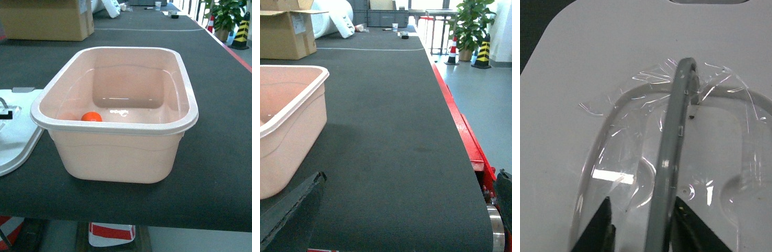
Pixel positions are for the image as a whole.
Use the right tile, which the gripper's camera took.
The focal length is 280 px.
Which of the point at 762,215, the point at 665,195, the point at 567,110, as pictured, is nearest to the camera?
the point at 665,195

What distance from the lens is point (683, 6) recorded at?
198mm

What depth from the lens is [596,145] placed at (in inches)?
5.55

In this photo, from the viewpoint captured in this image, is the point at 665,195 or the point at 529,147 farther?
the point at 529,147

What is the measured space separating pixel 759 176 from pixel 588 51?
0.416 feet

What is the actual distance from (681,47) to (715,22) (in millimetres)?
30

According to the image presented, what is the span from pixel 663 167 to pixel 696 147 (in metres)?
0.055

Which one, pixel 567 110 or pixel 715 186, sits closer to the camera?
pixel 715 186

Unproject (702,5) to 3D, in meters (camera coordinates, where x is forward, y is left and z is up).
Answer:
(0.197, -0.037, 0.081)

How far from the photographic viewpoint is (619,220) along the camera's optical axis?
0.392ft

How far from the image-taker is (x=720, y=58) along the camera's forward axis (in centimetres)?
16.9

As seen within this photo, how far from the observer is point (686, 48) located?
176mm

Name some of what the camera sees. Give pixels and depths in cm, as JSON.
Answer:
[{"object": "grey handle", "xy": [671, 161], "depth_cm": 8.4}]

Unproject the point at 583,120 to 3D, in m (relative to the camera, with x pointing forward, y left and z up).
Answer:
(0.150, 0.035, 0.003)

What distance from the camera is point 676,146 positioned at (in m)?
0.087

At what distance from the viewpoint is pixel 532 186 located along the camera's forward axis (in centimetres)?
12.9

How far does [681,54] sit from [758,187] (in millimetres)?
92

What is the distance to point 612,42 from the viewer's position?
185 millimetres
